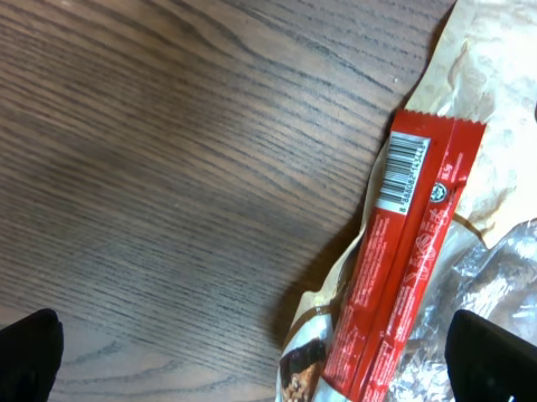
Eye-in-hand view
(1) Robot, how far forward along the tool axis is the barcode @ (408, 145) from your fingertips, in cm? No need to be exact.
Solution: The barcode @ (408, 145): 7cm.
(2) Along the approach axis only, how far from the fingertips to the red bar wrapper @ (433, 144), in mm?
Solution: Approximately 70mm.
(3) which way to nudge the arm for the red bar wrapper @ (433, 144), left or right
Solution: Right, as far as I can tell.
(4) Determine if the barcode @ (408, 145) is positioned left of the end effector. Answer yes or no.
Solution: No.
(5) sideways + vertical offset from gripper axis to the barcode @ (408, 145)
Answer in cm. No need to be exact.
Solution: The gripper should go 7cm to the right and 3cm up.
